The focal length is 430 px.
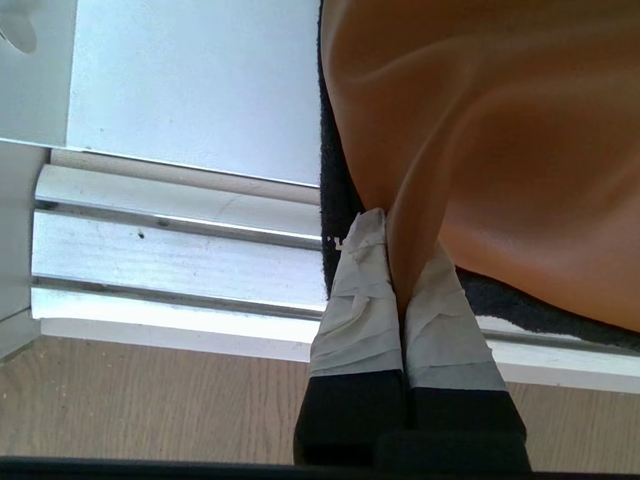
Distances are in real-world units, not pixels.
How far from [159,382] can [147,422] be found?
3.3cm

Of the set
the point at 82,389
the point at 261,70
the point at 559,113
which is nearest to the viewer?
the point at 559,113

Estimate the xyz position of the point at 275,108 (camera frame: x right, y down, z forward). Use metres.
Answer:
(-0.024, -0.071, 0.239)

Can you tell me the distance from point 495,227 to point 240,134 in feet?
0.49

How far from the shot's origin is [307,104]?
24.0 centimetres

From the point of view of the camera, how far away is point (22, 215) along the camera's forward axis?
8.08 inches

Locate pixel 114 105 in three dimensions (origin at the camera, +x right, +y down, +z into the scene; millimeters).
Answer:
(-104, -68, 228)

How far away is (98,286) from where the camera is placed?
249mm

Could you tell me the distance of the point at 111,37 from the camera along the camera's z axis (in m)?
0.22

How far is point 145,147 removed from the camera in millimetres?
238

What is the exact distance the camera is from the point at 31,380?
1.044 ft

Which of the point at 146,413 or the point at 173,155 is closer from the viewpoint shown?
the point at 173,155

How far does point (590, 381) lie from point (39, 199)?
345mm

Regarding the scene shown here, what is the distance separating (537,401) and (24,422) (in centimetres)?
39.7

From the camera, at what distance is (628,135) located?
14.2 cm

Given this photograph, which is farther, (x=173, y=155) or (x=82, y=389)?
(x=82, y=389)

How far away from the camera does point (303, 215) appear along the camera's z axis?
0.823 ft

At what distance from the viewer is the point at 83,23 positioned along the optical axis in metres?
0.22

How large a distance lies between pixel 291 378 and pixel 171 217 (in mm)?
160

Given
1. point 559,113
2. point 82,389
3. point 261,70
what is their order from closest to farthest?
point 559,113, point 261,70, point 82,389

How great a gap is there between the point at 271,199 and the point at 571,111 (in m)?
0.16

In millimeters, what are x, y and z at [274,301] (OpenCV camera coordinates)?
(-27, 36, 259)
